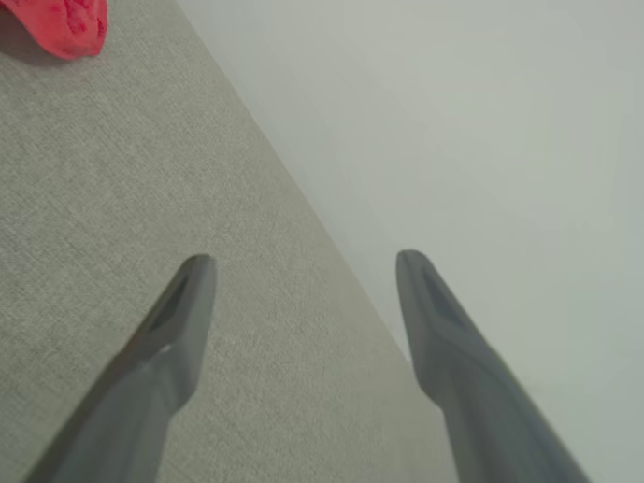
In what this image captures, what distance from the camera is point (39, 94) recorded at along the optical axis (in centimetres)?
21.3

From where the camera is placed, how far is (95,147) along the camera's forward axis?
0.760 ft

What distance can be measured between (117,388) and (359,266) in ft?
2.281

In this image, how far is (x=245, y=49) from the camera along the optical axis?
1.910ft

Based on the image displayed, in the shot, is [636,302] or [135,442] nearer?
[135,442]

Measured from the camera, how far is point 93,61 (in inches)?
9.97

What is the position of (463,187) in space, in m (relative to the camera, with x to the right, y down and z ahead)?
(0.204, -0.079, 0.655)

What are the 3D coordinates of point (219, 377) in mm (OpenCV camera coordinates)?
(-56, 75, 253)

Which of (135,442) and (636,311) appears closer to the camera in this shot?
(135,442)

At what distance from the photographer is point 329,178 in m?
0.674

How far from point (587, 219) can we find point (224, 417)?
61.4cm

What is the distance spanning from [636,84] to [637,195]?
6.42 inches

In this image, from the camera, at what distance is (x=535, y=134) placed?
0.596 meters

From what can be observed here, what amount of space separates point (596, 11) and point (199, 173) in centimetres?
49.5

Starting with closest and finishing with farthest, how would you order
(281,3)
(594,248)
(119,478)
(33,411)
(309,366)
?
(119,478)
(33,411)
(309,366)
(281,3)
(594,248)

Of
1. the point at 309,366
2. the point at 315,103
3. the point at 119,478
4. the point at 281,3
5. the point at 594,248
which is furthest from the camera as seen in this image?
the point at 594,248

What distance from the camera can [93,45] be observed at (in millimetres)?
237

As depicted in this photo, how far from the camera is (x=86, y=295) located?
20.0 cm

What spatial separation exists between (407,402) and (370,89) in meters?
0.385

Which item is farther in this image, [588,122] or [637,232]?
[637,232]

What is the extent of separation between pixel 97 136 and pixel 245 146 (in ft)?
0.515

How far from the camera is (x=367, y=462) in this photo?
0.370 metres

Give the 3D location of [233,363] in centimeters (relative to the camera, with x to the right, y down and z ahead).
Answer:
(-5.1, 7.0, 26.6)
